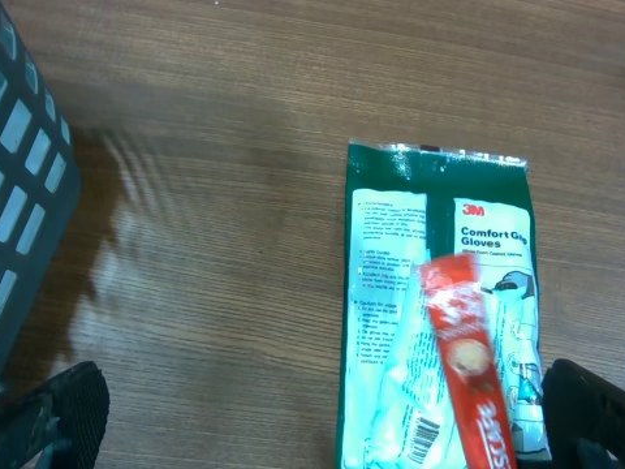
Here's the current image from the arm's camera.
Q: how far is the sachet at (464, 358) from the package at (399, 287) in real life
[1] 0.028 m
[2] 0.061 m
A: 2
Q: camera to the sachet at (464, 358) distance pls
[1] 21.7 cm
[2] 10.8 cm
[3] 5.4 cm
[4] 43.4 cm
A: 1
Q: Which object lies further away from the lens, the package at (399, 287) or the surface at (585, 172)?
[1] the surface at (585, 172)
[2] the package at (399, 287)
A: 1
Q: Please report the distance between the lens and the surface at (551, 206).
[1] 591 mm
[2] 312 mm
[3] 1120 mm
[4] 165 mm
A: 2
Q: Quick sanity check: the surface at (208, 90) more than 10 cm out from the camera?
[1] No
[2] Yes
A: 2
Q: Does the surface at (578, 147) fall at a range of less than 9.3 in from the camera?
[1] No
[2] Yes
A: 1
